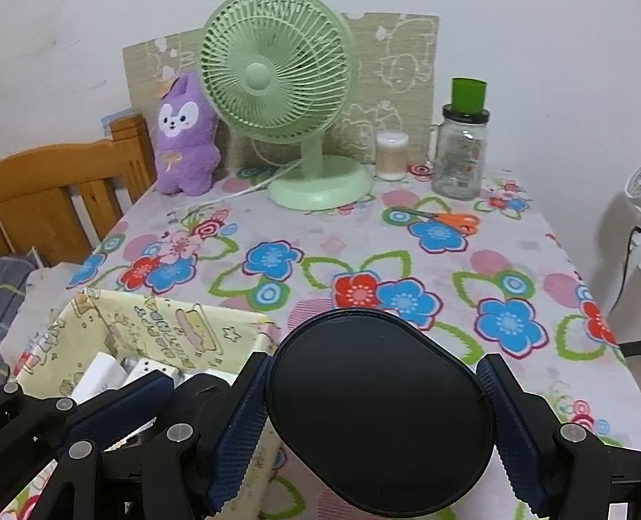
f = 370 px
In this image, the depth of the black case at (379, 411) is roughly 4.0 inches.
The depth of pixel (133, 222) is 22.5 inches.
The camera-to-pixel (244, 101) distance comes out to 16.7 inches.
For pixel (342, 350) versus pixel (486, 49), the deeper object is pixel (486, 49).
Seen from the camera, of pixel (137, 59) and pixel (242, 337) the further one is pixel (137, 59).
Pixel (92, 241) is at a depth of 33.7 inches.
